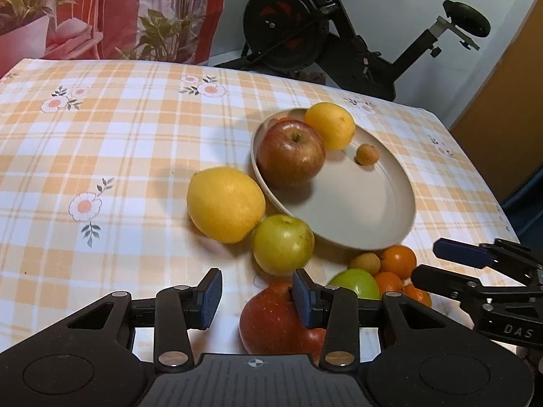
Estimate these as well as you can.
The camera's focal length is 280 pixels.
ok so the lemon at pixel x=225, y=202 and the red apple at pixel x=290, y=158, which one is further away from the camera in this shot Answer: The red apple, it's more distant.
Please estimate how far the lemon at pixel x=225, y=202 lies from the green apple at pixel x=284, y=240. Give it in inches. Answer: 1.9 in
Does the lemon at pixel x=225, y=202 measure less than 1.3 in from side to side? (Y/N) Answer: N
The red apple at pixel x=290, y=158: how wide? Give it in inches. Answer: Something like 2.5 in.
How far from the camera would you say the green apple at pixel x=284, y=240 is? Give it in inches. Answer: I'd estimate 7.8 in.
